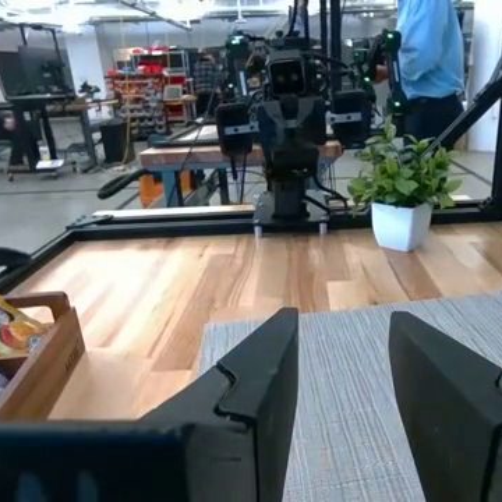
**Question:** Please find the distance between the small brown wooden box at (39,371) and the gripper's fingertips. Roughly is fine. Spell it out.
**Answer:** Three hundred thirty-three millimetres.

